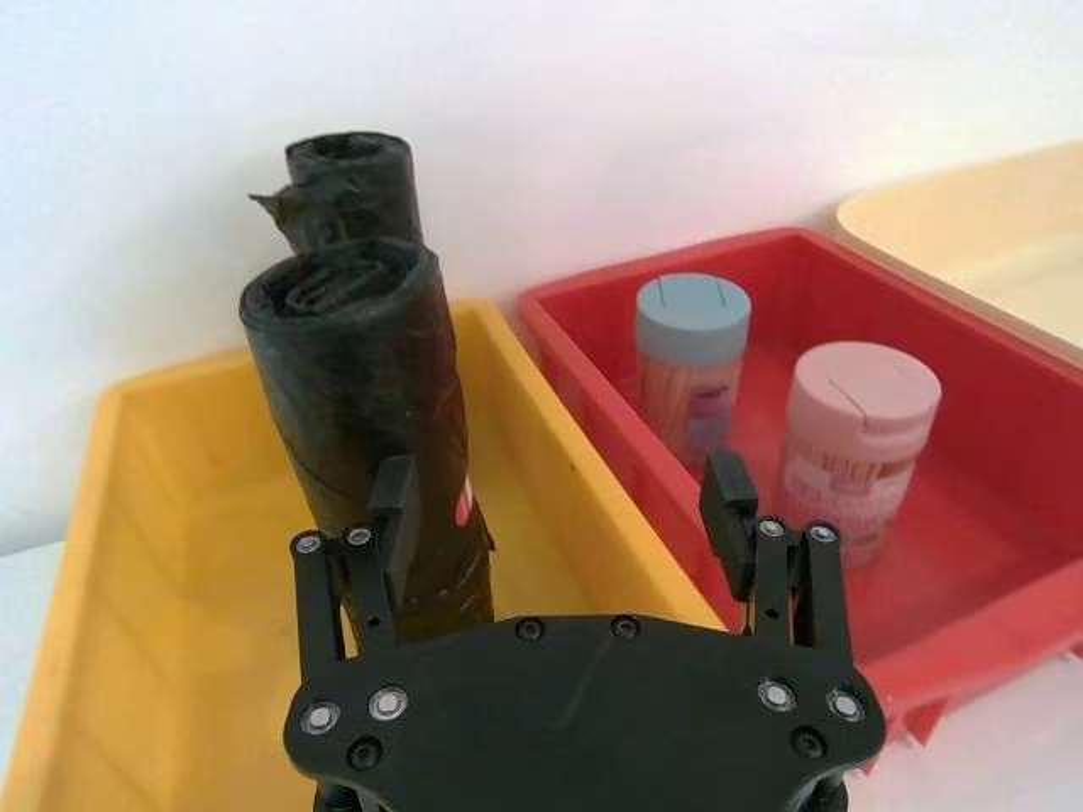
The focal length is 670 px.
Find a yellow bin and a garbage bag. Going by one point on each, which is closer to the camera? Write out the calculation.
Yellow bin: pixel (166, 677), depth ≈ 25.4 cm
Garbage bag: pixel (347, 320), depth ≈ 13.9 cm
Comparison: 13.9 < 25.4
Closer: garbage bag
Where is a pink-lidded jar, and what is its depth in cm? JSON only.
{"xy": [863, 398], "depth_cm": 24.0}
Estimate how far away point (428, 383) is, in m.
0.16
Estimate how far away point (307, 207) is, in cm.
22.8
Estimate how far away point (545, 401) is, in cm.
27.2
